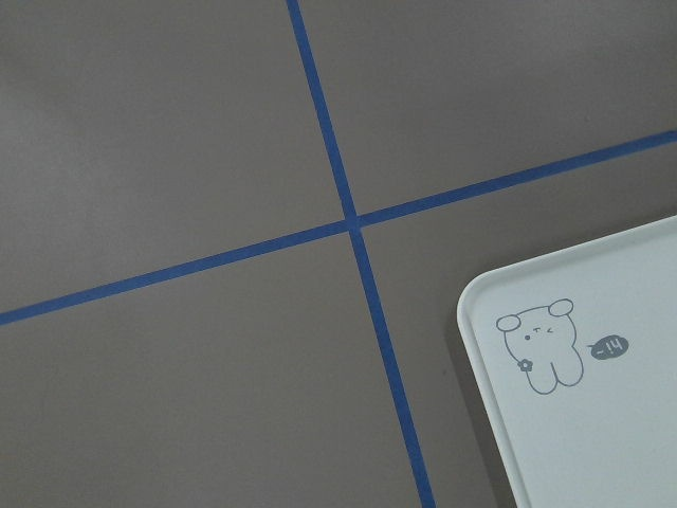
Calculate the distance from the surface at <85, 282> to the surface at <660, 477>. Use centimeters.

about 46.8 centimetres

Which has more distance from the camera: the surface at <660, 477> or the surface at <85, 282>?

the surface at <85, 282>

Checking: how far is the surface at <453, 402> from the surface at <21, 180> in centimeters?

about 41.3 centimetres

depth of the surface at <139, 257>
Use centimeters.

about 41.3 centimetres

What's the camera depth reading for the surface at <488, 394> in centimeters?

about 36.5 centimetres

